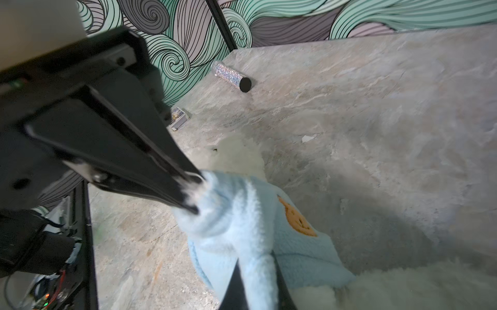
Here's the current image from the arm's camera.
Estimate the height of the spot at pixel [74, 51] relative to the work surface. 23.2 centimetres
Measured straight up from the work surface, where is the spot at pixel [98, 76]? 22.1 centimetres
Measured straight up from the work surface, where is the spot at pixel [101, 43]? 22.9 centimetres
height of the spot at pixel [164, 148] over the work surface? 18.6 centimetres
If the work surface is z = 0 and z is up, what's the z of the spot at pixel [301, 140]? 0.0 centimetres
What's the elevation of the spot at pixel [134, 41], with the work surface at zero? 22.2 centimetres
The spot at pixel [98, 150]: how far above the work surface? 20.3 centimetres
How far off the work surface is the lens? 22.7 centimetres
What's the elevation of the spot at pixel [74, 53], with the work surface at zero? 23.1 centimetres
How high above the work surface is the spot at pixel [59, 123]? 21.7 centimetres
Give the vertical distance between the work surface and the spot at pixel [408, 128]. 0.0 centimetres
